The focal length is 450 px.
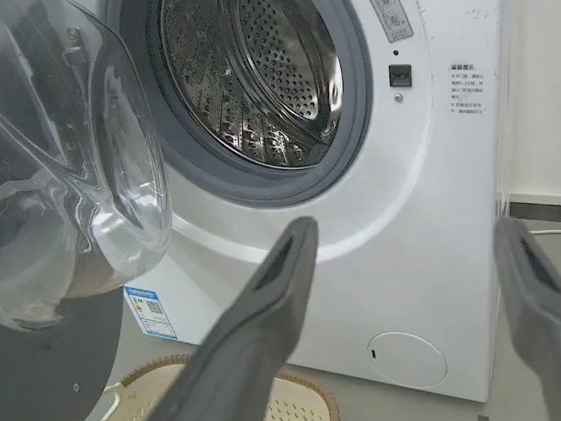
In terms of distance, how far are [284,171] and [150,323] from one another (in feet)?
1.355

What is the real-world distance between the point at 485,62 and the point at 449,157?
97 millimetres

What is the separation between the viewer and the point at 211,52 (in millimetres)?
727

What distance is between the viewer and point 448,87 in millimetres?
380

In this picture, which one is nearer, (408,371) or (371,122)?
(371,122)

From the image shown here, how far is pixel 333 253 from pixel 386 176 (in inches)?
5.07

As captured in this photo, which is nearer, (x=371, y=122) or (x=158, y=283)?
(x=371, y=122)

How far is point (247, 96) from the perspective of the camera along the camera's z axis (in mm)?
827

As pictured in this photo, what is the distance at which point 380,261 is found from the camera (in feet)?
1.715

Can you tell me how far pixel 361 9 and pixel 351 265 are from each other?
0.292 metres

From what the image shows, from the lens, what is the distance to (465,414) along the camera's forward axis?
0.596 meters

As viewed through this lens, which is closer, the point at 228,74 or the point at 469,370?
the point at 469,370

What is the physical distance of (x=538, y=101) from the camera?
804mm

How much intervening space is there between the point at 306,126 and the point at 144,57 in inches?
15.48

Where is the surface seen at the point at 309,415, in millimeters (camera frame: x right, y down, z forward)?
(35, 250, 553)

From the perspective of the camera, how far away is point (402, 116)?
1.434 feet

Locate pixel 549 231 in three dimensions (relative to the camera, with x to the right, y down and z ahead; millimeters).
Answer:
(594, 48, 894)

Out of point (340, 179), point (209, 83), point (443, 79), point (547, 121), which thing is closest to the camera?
point (443, 79)

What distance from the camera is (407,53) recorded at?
40.3cm

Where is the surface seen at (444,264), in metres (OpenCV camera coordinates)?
(0.182, 0.061, 0.480)

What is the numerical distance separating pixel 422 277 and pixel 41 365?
36.0 centimetres

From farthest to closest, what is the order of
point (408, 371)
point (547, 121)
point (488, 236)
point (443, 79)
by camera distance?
1. point (547, 121)
2. point (408, 371)
3. point (488, 236)
4. point (443, 79)

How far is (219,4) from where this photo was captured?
2.324ft
